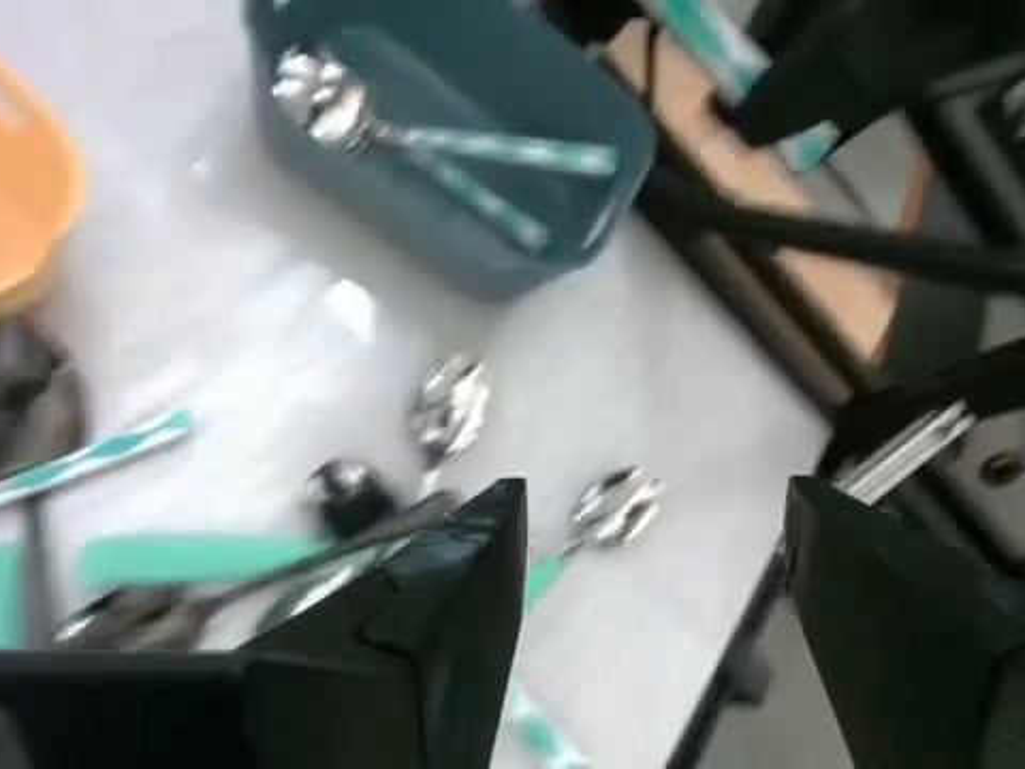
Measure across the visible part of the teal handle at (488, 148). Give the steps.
Physical size ≈ 13.0 cm
Endpoints: (395, 139), (616, 162)
Size in pixels = sqrt((616 - 395)^2 + (162 - 139)^2) = 222 px
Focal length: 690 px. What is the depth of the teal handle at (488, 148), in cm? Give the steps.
Depth = focal length * physical size / size in pixels = 690 * 13.0 / 222 = 40.4 cm
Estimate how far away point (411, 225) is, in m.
0.372
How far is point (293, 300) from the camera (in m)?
0.359
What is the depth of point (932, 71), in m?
0.186
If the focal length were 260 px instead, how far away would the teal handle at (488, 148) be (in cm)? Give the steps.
Depth = focal length * physical size / size in pixels = 260 * 13.0 / 222 = 15.2 cm
